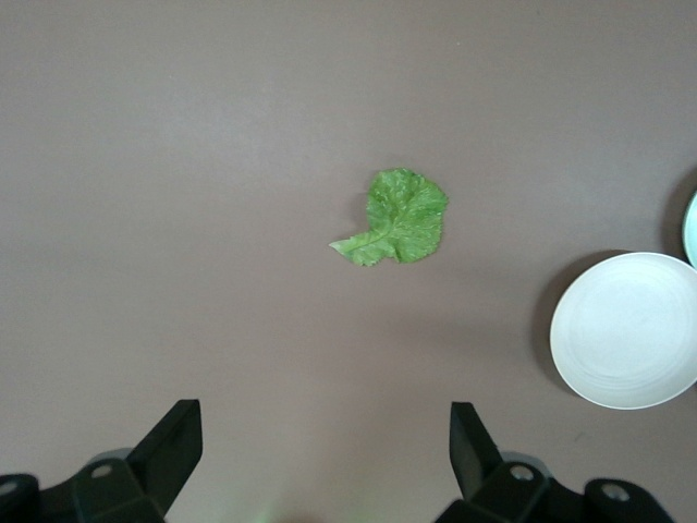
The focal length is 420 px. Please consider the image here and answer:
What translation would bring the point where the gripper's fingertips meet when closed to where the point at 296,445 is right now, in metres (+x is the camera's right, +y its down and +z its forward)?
(-0.076, 0.219, 0.496)

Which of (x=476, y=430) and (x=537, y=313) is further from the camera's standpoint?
(x=537, y=313)

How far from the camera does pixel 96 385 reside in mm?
662

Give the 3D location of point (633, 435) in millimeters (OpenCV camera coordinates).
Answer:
(422, 253, 627)

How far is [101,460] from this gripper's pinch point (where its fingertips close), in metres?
0.079

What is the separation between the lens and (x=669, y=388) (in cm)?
58.9

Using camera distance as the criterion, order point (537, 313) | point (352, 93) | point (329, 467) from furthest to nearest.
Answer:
point (329, 467) > point (537, 313) > point (352, 93)

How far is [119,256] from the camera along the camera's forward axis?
0.625 m

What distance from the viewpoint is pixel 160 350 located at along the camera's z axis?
0.646 meters

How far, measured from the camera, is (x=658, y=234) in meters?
0.577

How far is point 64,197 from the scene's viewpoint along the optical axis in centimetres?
61.4

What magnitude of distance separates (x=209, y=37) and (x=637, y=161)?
601 millimetres

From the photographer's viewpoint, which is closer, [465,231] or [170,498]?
[170,498]

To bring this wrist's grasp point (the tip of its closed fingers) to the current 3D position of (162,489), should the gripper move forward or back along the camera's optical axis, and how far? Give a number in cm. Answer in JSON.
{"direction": "back", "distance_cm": 4.2}

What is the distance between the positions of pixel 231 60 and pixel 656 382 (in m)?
0.745

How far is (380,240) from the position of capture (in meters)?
0.589

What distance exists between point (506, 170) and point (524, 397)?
0.333 m

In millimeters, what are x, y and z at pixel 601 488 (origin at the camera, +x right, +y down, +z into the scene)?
(58, 52, 97)

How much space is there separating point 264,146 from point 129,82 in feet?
0.681

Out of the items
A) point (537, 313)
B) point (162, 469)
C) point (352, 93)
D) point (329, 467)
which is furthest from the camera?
point (329, 467)

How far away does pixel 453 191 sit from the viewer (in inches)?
22.97

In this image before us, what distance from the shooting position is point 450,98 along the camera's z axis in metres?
0.563

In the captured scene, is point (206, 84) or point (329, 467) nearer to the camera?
point (206, 84)

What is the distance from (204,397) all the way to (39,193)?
38.8cm

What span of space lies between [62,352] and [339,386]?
0.437 meters

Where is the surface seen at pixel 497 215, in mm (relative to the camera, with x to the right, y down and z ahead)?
(202, -71, 586)

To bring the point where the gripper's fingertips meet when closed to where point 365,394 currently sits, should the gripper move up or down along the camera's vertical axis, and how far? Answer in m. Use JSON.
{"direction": "down", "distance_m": 0.133}
